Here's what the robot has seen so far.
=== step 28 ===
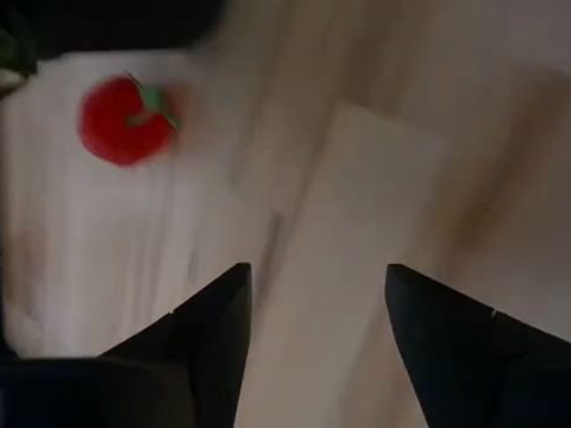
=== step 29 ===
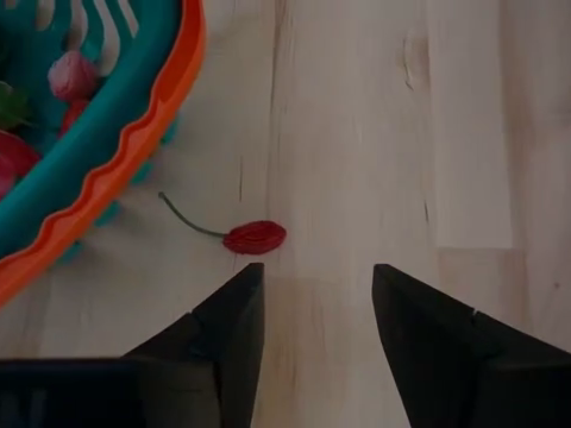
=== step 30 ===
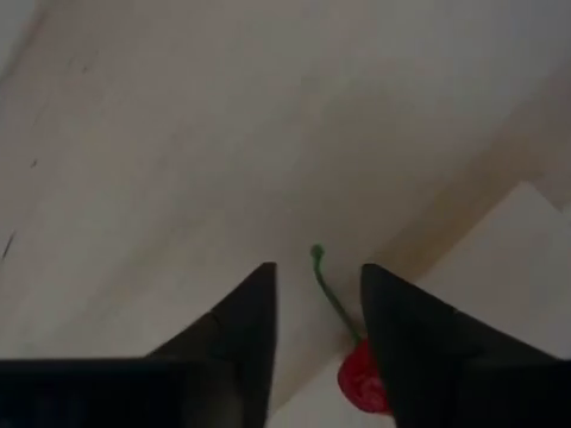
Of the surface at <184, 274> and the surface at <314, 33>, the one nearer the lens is the surface at <314, 33>.
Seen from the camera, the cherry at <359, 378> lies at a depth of 10.8cm.
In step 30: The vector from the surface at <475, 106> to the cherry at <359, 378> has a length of 8.2cm.
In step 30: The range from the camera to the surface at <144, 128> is 11.9cm.
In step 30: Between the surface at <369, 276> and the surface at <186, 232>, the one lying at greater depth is the surface at <186, 232>.
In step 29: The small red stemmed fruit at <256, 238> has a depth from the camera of 19.8cm.
